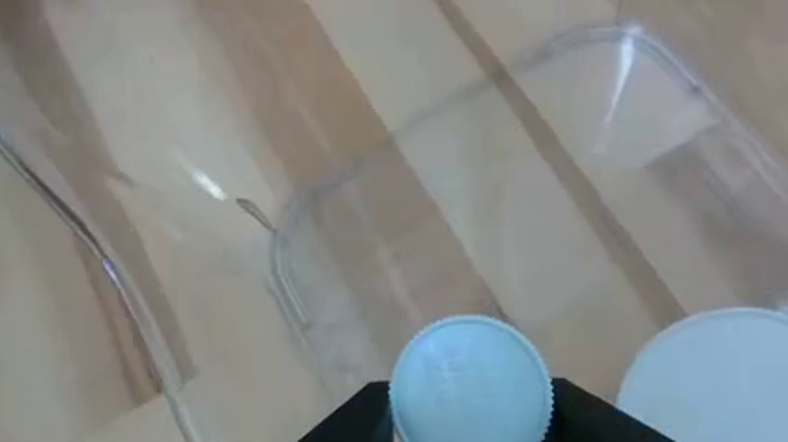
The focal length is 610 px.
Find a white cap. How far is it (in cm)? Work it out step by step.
Pixel: (470, 381)
Endpoints: (390, 397), (551, 397)
Size in pixels = 551 − 390 = 161 px
Physical size ≈ 2.5 cm
Depth = focal length × physical size ÷ size in pixels = 610 × 2.5 ÷ 161 = 9.5 cm
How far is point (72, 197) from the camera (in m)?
0.206
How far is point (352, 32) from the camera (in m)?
0.208
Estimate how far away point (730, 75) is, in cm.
18.4
